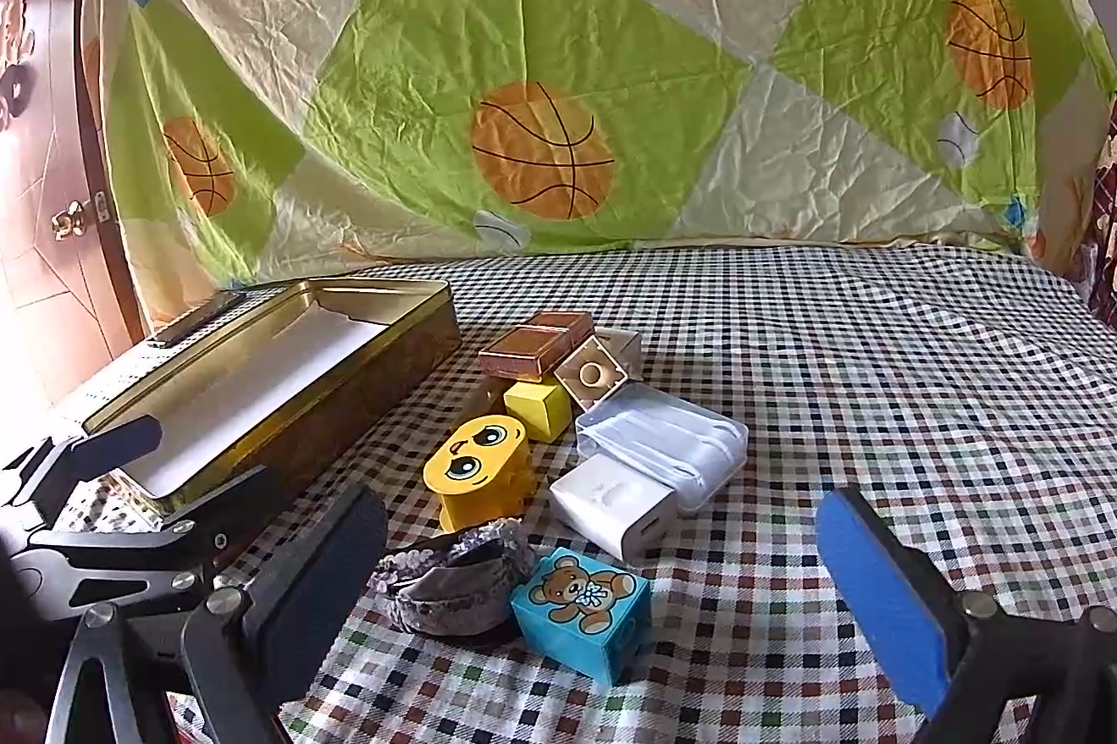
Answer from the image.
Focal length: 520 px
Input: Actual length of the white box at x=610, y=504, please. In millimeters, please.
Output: 53 millimetres
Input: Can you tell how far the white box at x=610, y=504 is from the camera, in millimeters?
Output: 214 millimetres
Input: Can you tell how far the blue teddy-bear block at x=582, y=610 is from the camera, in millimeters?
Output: 154 millimetres
